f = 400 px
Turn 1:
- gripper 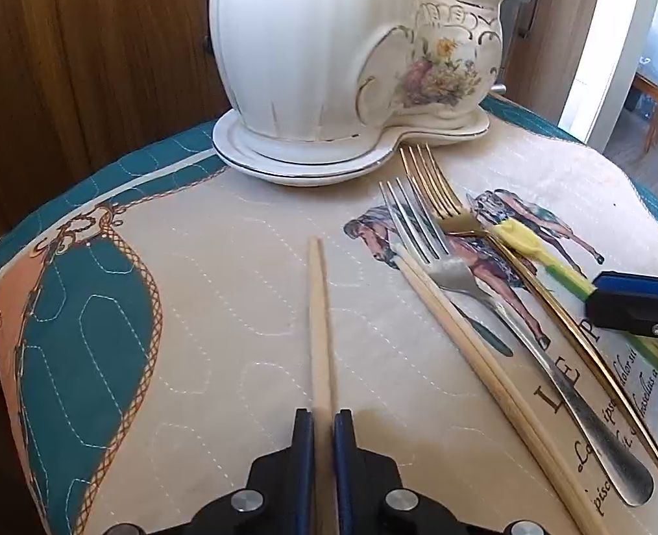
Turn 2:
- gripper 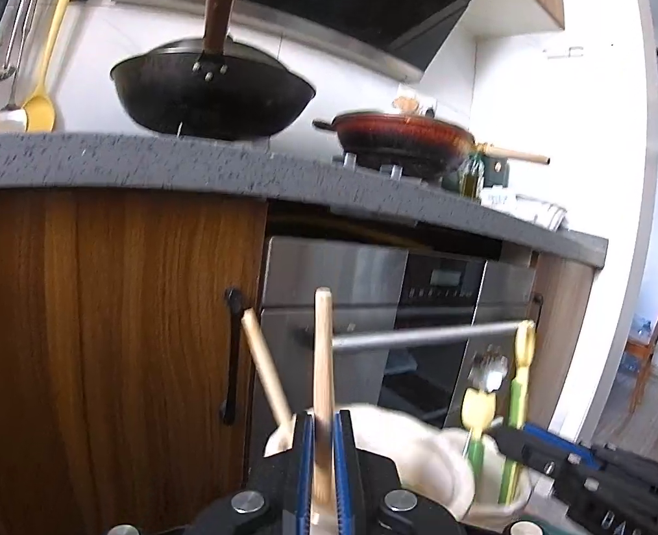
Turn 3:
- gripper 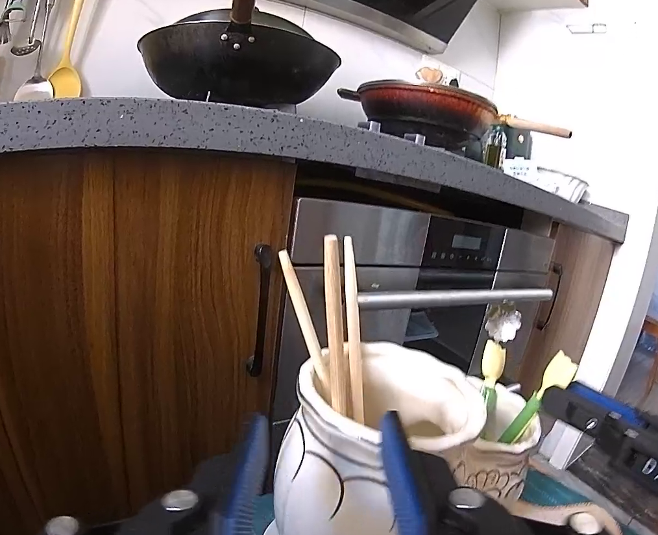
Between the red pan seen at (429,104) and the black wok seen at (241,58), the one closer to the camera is the black wok.
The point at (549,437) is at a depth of 112.6 cm.
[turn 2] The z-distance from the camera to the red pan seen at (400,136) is 76.8 cm.
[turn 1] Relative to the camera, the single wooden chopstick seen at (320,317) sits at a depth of 15.4 cm.
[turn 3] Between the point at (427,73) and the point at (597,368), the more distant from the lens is the point at (597,368).
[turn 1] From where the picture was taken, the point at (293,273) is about 17.0 cm away.
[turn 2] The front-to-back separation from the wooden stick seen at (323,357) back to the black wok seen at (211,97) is 38.5 cm.
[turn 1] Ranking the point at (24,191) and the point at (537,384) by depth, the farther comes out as the point at (24,191).
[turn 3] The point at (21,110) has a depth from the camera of 23.7 cm.
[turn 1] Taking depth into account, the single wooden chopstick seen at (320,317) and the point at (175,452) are 7.4 cm apart.
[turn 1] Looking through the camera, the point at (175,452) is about 11.2 cm away.
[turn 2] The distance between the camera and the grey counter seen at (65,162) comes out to 25.7 cm.
